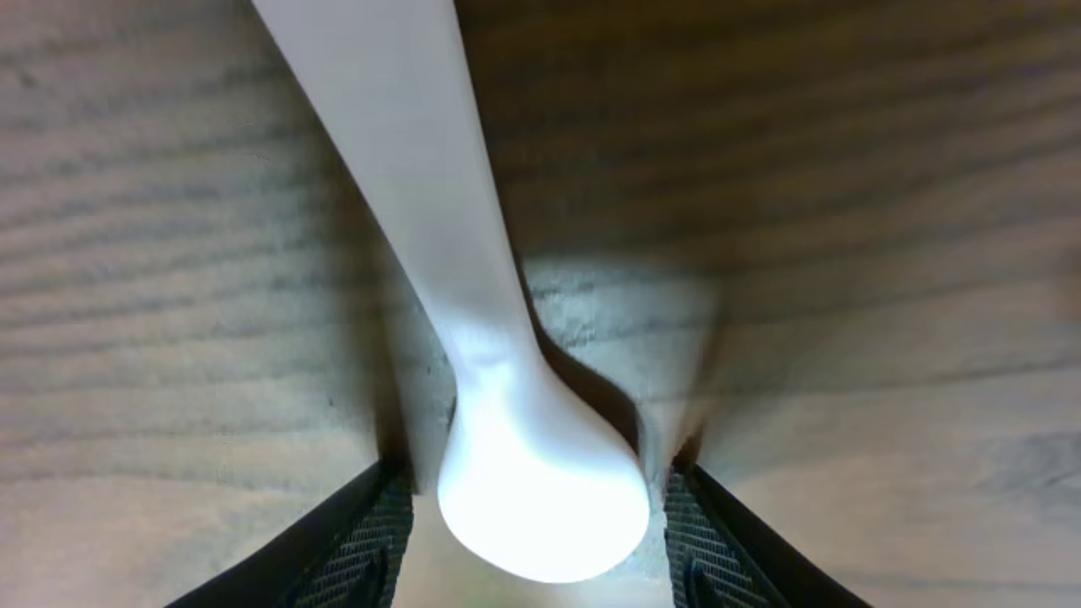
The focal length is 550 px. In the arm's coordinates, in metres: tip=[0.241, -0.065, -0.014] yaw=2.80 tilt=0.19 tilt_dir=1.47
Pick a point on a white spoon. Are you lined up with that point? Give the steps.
White spoon: pixel (543, 482)
Where the gripper would land: (534, 502)
Gap right in the image ≈ 0.001 m
Gap up in the image ≈ 0.011 m
Image right, in the arm's axes = (cos(yaw), sin(yaw)) = (cos(2.80), sin(2.80)) = (-0.942, 0.335)
Image up, in the arm's axes = (-sin(yaw), cos(yaw)) = (-0.335, -0.942)
Move = gap right × image right + gap up × image up = 0.001 × (-0.942, 0.335) + 0.011 × (-0.335, -0.942) = (-0.005, -0.010) m
New position = tip + move = (0.241, -0.065) + (-0.005, -0.010) = (0.236, -0.075) m
Length of the move = √((-0.005)² + (-0.010)²) = 0.011 m
Lined up (within 0.02 m)? 0.011 < 0.02, so yes
